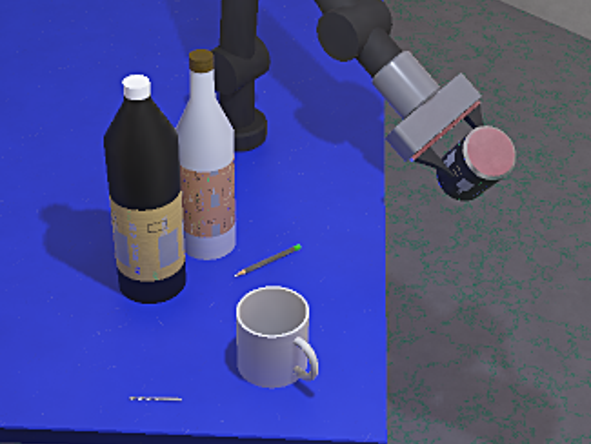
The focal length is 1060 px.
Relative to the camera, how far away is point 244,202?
1.574m

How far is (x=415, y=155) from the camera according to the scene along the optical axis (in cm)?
138.6

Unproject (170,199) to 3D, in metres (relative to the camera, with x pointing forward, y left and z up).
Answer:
(1.317, 0.153, 0.028)

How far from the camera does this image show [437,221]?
2.956 meters

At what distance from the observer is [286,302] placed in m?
1.316

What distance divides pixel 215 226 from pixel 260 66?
301mm

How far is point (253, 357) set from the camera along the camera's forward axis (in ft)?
4.166

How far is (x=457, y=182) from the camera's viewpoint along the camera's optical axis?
4.583 feet

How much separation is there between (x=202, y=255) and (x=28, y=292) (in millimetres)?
230

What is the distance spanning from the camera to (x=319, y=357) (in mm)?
1334

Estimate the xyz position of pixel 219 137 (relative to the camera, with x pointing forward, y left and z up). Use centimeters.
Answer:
(136.0, 9.7, 10.8)

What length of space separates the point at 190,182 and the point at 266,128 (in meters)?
0.318

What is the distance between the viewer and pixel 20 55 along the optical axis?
1886 millimetres

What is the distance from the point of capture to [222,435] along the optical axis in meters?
1.241

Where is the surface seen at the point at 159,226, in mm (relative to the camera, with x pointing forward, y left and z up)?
(1329, 167, -5)
